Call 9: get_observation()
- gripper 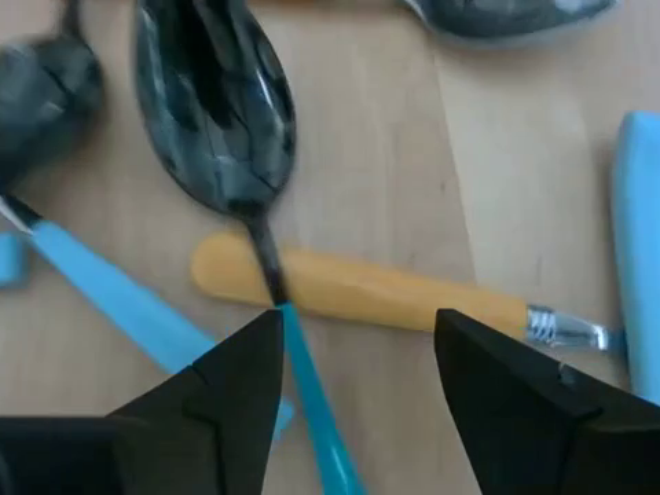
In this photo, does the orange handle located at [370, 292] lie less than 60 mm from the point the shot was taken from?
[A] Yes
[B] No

B

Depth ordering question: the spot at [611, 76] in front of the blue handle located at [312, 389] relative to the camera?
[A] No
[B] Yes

A

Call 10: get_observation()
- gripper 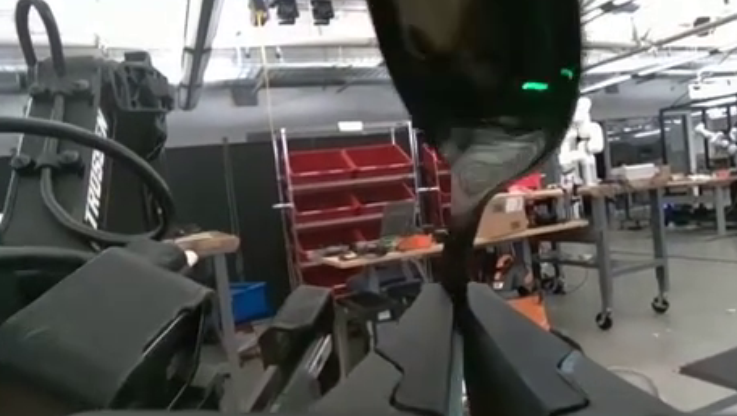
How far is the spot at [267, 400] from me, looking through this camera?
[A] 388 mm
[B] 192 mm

B

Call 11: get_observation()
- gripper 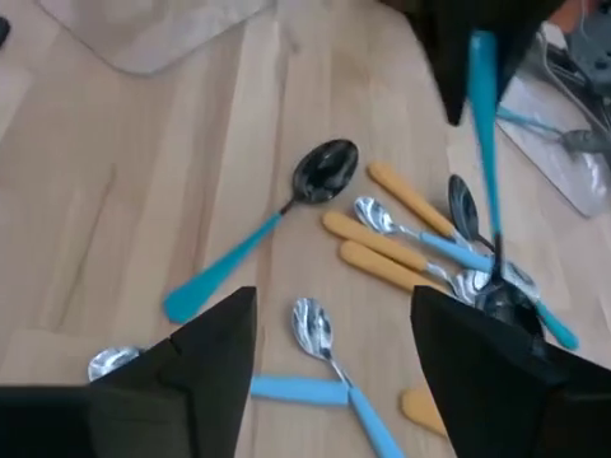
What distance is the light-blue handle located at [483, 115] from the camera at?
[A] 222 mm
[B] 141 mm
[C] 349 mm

A

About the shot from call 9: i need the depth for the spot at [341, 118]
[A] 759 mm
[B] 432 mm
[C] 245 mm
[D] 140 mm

D

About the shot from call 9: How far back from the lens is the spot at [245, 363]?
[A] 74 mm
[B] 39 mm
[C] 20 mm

A

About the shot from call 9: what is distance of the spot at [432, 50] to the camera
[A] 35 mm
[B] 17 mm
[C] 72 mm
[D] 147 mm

D

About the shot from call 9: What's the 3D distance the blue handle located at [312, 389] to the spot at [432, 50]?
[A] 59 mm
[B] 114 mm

B

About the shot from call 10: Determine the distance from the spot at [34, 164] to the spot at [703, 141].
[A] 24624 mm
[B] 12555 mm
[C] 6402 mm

C

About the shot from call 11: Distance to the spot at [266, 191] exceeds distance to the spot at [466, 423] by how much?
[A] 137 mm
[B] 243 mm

B

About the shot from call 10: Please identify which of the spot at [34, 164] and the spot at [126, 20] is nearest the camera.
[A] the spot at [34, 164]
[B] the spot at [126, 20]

A

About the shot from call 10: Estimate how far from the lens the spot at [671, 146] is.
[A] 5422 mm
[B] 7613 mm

A

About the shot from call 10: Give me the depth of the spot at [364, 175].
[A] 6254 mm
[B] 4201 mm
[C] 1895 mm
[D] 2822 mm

B

